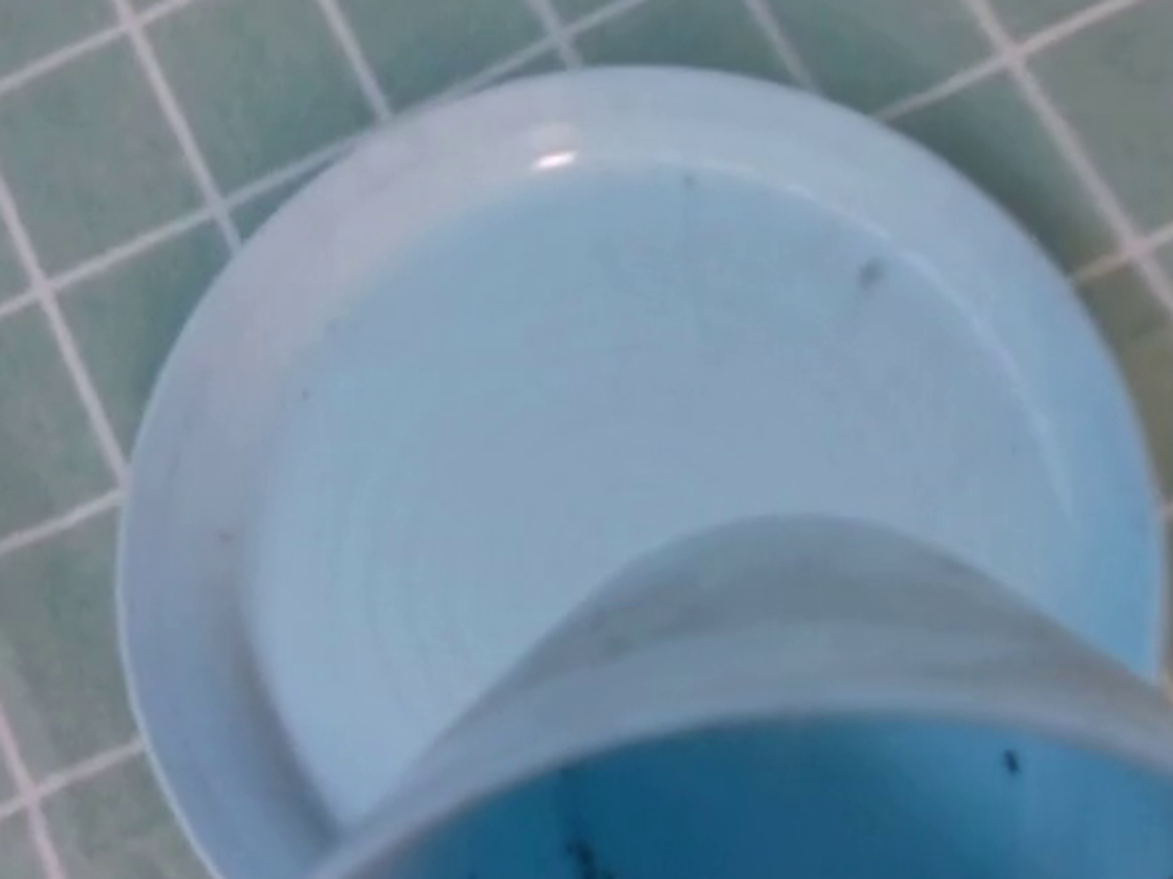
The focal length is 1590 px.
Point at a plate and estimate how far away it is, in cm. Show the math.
Pixel: (491, 403)
Edges: (118, 572), (1085, 314)
Apparent size = √((1085 - 118)² + (572 - 314)²) = 1001 px
Real size ≈ 20.3 cm
Depth = focal length · real size / apparent size = 1590 · 20.3 / 1001 = 32.2 cm
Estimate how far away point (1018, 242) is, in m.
0.332
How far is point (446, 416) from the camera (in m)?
0.339
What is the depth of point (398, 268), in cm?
34.4
